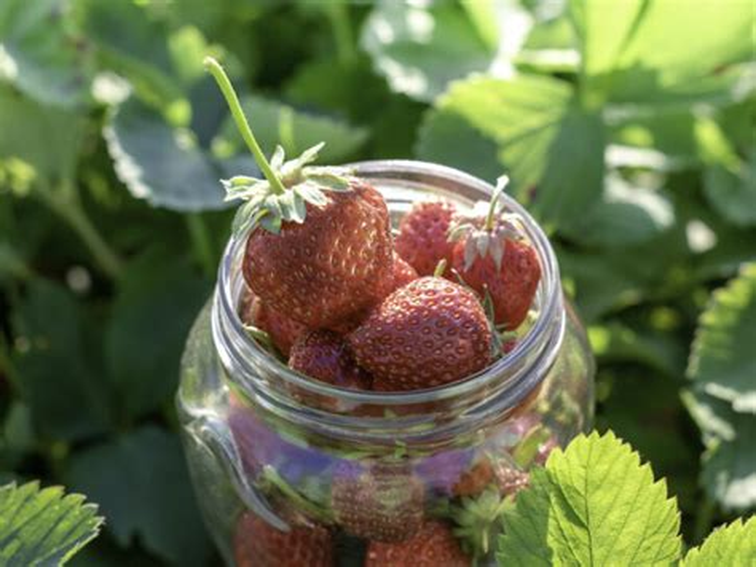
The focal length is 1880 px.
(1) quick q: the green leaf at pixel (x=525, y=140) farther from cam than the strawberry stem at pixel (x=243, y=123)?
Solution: Yes
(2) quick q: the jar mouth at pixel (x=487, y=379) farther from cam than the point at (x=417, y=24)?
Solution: No
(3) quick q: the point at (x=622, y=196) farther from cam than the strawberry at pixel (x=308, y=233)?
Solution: Yes
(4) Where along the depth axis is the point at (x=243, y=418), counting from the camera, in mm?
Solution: 454 mm
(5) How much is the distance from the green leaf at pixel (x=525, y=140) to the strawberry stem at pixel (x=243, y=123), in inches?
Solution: 6.3 in
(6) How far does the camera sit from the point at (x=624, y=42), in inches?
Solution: 21.7 in
